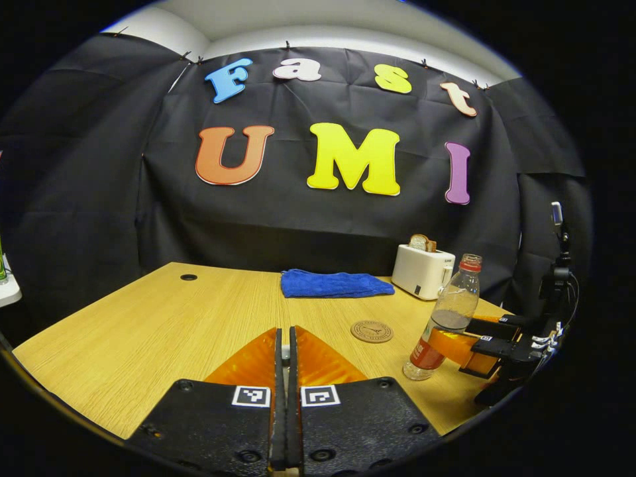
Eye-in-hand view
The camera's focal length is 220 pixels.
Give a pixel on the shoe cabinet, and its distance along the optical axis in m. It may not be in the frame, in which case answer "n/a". n/a
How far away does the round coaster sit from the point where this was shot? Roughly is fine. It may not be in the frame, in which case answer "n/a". The distance from the camera to the round coaster is 0.38 m.
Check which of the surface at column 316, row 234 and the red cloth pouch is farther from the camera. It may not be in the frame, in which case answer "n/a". n/a
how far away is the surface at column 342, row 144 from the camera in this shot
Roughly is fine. The camera sees the surface at column 342, row 144 at a depth of 0.69 m.
